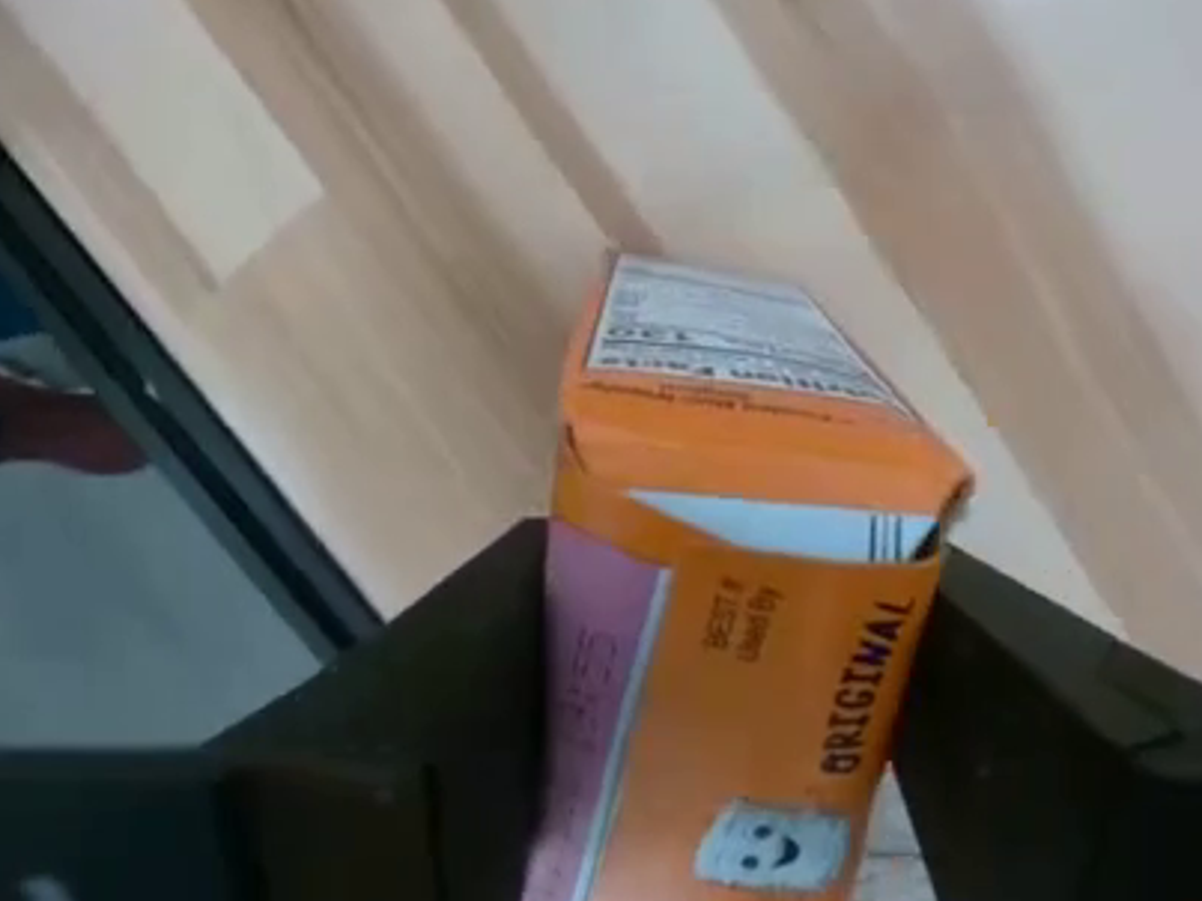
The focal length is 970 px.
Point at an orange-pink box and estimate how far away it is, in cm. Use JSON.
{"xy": [741, 636], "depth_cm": 7.9}
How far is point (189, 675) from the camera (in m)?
1.140
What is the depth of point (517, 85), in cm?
19.6
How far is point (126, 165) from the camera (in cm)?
21.0
